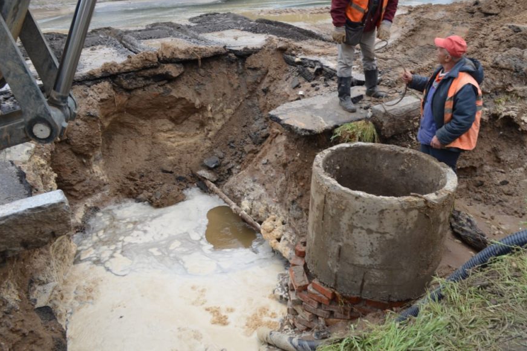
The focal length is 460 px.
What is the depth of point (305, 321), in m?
4.18
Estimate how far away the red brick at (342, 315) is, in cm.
395.3
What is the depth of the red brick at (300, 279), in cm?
417.2
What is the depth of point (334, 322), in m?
4.00
